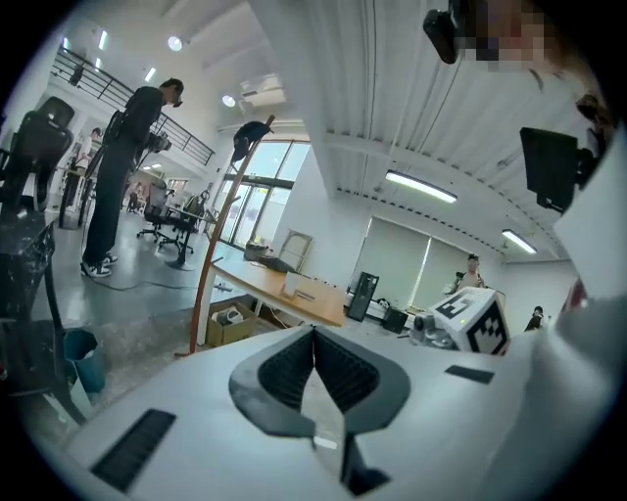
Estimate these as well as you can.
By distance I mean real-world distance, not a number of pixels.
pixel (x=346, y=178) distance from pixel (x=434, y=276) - 338 cm
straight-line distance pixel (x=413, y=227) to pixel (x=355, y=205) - 165 cm
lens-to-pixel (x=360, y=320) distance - 298 cm
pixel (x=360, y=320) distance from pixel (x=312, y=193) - 352 cm
